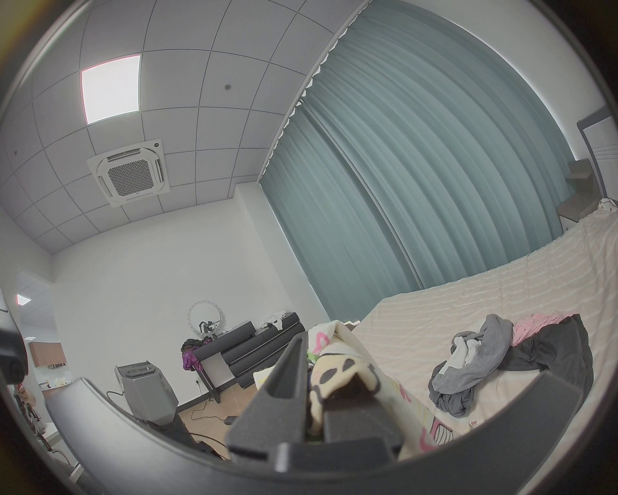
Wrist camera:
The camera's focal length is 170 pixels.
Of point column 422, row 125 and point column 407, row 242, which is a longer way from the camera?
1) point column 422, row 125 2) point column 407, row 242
2)
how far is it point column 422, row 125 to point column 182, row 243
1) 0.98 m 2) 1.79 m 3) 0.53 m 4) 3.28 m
4)
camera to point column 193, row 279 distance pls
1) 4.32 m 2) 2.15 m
2)
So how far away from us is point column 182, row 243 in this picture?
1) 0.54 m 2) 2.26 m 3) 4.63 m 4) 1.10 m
2)
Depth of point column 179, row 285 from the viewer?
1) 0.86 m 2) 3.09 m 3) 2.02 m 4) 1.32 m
3)
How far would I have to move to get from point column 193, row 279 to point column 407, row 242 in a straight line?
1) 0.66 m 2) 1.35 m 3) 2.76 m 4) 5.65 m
3)
